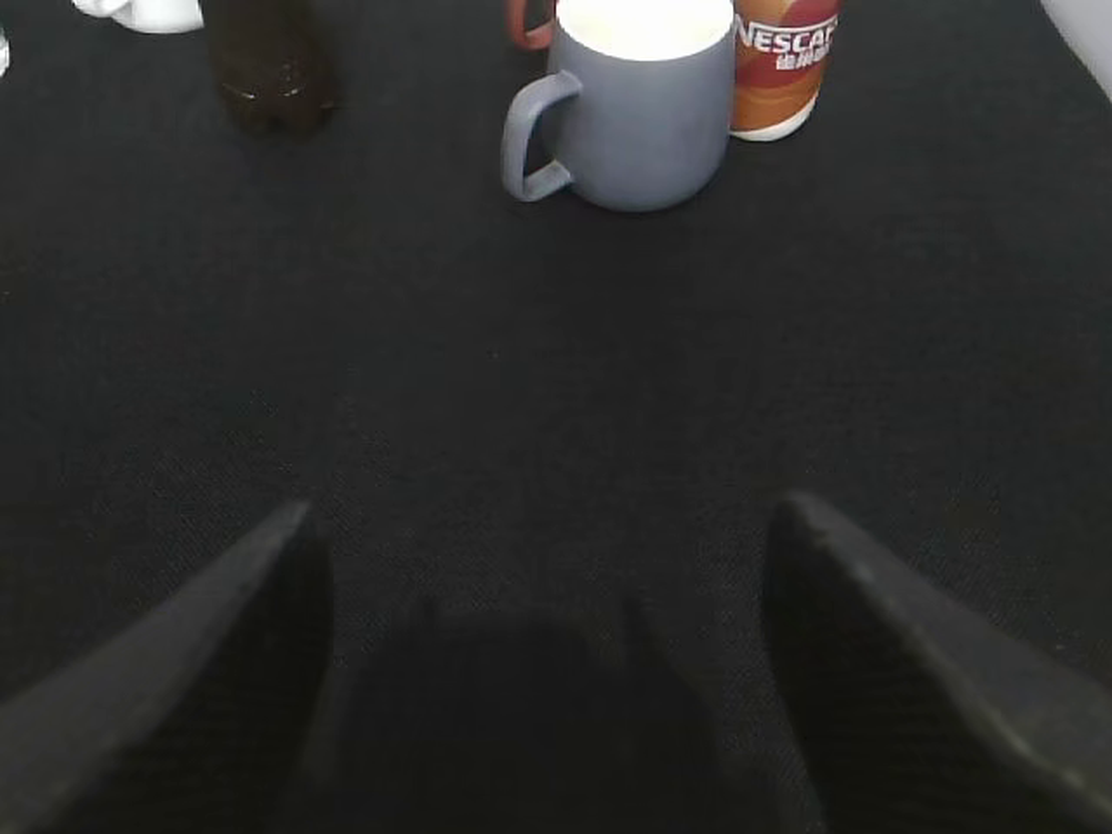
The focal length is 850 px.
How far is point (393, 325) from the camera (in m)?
0.334
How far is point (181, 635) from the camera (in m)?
0.081
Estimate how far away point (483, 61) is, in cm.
43.1
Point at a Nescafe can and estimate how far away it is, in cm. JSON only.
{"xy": [782, 72], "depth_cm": 36.5}
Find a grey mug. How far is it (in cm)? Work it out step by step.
Position in the image: (635, 105)
Edges: (511, 105), (730, 105)
Size in the image = 730 - 511 = 219 px
Real size: about 9.1 cm
Depth = focal length * real size / size in the image = 850 * 9.1 / 219 = 35.3 cm
